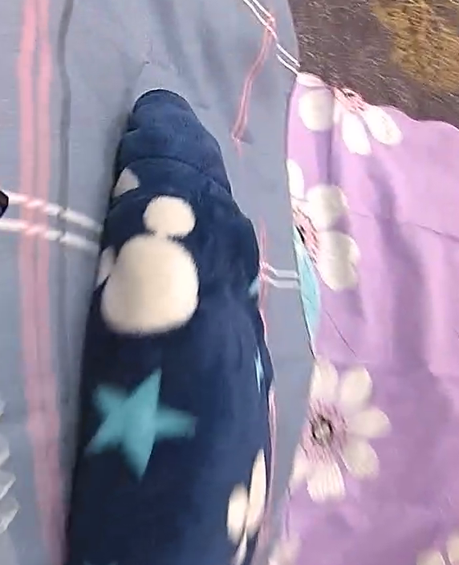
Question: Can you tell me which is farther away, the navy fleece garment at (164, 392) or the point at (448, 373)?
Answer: point at (448, 373)

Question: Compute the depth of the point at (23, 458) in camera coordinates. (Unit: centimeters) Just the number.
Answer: 21.0

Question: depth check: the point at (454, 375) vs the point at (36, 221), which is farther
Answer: point at (454, 375)

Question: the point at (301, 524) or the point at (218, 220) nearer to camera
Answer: point at (218, 220)

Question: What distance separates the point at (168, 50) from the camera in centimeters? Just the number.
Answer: 39.3

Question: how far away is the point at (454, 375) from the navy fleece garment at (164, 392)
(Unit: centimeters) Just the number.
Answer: 74.5

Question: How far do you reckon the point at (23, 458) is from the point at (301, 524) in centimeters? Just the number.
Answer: 72.0

